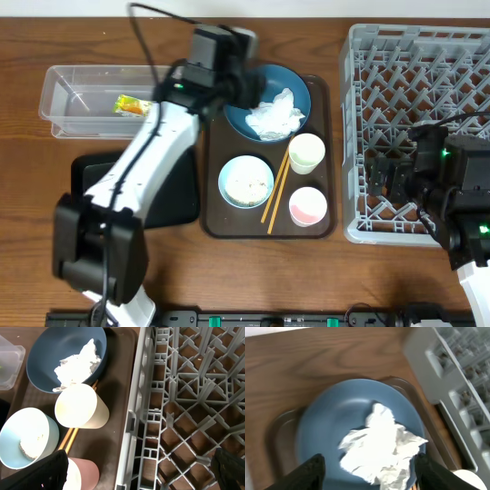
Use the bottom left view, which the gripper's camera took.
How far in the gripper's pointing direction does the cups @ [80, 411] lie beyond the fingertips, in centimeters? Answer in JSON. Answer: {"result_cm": 14.3}
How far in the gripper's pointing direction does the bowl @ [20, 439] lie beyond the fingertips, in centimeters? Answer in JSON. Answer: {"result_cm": 19.1}
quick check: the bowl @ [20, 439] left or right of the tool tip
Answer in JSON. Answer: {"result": "left"}
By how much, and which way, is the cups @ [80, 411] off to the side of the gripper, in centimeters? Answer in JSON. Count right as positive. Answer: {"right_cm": -9.4}
